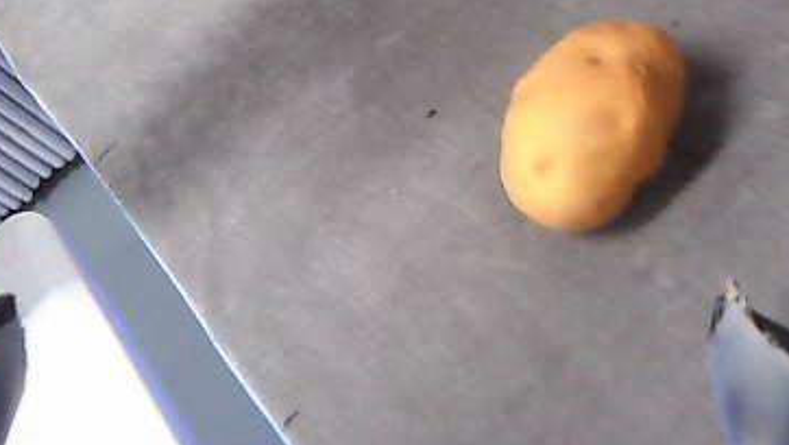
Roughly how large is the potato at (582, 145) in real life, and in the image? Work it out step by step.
Actual size ≈ 8.9 cm
Opposite edges: (555, 228), (624, 21)
Apparent size = √((624 - 555)² + (228 - 21)²) = 218 px
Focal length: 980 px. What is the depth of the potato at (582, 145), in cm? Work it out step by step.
Depth = focal length × actual size / apparent size = 980 × 8.9 / 218 = 40.0 cm
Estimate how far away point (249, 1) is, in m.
0.596
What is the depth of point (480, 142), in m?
0.466
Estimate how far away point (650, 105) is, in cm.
38.2
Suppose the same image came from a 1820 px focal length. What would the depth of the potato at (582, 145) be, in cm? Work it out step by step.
Depth = focal length × actual size / apparent size = 1820 × 8.9 / 218 = 74.3 cm
